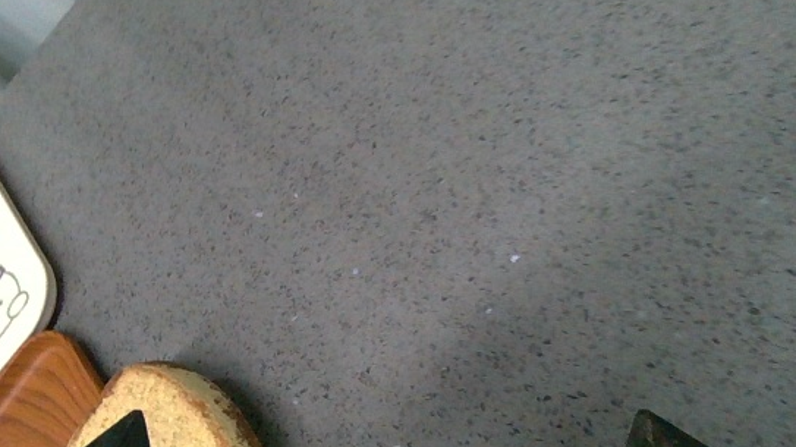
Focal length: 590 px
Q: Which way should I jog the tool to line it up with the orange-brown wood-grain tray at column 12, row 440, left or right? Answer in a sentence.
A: Aligning the TCP with the orange-brown wood-grain tray at column 12, row 440 requires a shift to the left.
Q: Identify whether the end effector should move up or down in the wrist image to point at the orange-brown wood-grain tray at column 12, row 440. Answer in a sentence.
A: In the wrist camera image, pointing straight at the orange-brown wood-grain tray at column 12, row 440 requires the gripper to move down.
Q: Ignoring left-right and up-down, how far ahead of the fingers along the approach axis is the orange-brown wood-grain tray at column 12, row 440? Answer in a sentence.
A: In the gripper's forward direction, the gap from the tips to the orange-brown wood-grain tray at column 12, row 440 measures 7.0in.
